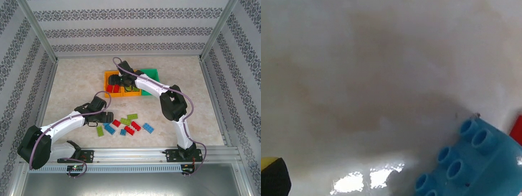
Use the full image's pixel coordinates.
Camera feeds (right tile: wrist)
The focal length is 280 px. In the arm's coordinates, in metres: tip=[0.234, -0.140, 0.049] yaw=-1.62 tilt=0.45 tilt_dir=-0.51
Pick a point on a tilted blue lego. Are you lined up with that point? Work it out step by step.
Tilted blue lego: at (466, 190)
Going straight down, the gripper lands at: (396, 139)
Error right in the picture ≈ 0.023 m
Error up in the picture ≈ -0.013 m
Picture right, in the arm's axes = (cos(yaw), sin(yaw)) = (cos(-1.62), sin(-1.62)) = (-0.049, -0.999)
Picture up, in the arm's axes = (-sin(yaw), cos(yaw)) = (0.999, -0.049)
Move = error right × picture right + error up × picture up = 0.023 × (-0.049, -0.999) + (-0.013) × (0.999, -0.049) = (-0.014, -0.022) m
New position = tip + move = (0.234, -0.140) + (-0.014, -0.022) = (0.220, -0.162) m
Distance to move = √((-0.014)² + (-0.022)²) = 0.026 m
Lined up (within 0.02 m)? 0.026 ≥ 0.02, so no
